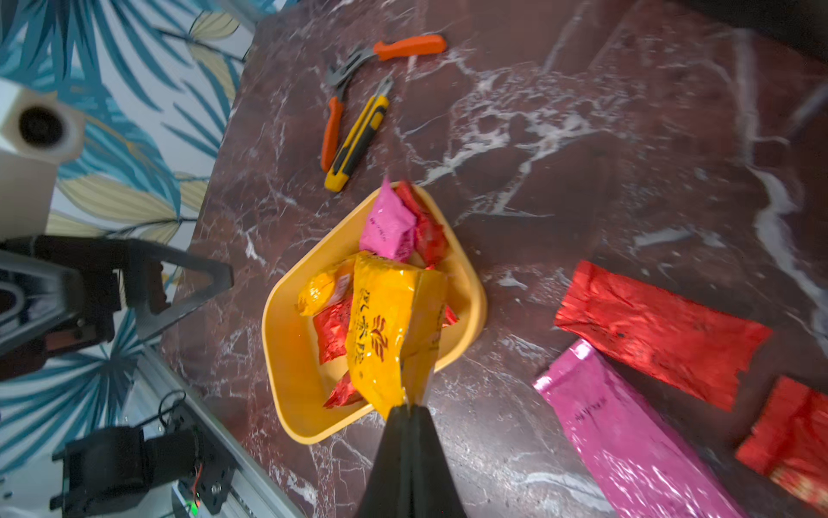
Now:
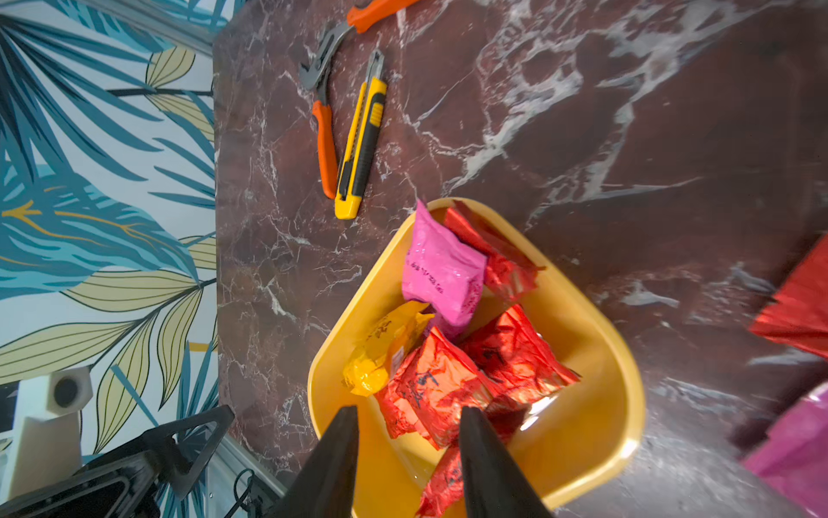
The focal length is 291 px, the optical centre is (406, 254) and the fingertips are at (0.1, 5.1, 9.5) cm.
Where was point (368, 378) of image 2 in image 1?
[318, 292]
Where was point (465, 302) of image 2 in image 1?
[398, 251]
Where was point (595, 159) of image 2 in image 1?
[504, 190]
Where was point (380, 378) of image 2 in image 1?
[328, 291]
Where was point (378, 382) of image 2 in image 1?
[326, 294]
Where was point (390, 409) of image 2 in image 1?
[326, 334]
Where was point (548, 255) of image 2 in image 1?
[462, 244]
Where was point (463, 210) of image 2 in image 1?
[412, 190]
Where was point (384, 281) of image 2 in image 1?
[347, 235]
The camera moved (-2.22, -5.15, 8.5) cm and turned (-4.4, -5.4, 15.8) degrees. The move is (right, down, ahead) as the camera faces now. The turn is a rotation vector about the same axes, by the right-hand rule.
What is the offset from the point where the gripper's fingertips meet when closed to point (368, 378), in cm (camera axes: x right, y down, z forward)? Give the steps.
Match in image 1: (318, 292)
Lens distortion: small
Without the rotation = (318, 292) rotated by (4.4, 5.4, -15.8) degrees = (358, 287)
Shift in y = 287 - 378 = -91 px
Pixels from centre = 287 - 254 = 33 px
Depth = (focal length * move down - pixels from centre * move ahead) / shift = (291 * (-5.15) - 33 * 8.5) / (-91) = (-1498.65 - 280.5) / (-91) = -1779.15 / (-91) = 19.6 cm
Right of the camera: about -2.5 cm
Down from the camera: about 7.8 cm
Offset = (right, down, depth) - fingertips = (-2.5, 7.8, 19.6) - (0.1, 5.1, 9.5) = (-2.6, 2.7, 10.1) cm
Between the fingers? no
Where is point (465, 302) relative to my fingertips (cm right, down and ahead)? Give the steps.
Match in image 1: (398, 251)
Lens distortion: small
Without the rotation = (398, 251) rotated by (4.4, 5.4, -15.8) degrees = (422, 227)
Shift in y = 227 - 302 = -75 px
Pixels from centre = 227 - 254 = -27 px
Depth = (focal length * move down - pixels from centre * move ahead) / shift = (291 * (-5.15) - (-27) * 8.5) / (-75) = (-1498.65 - (-229.5)) / (-75) = -1269.15 / (-75) = 16.9 cm
Right of the camera: about 3.4 cm
Down from the camera: about 2.6 cm
Offset = (right, down, depth) - fingertips = (3.4, 2.6, 16.9) - (0.1, 5.1, 9.5) = (3.3, -2.5, 7.4) cm
Between the fingers? no
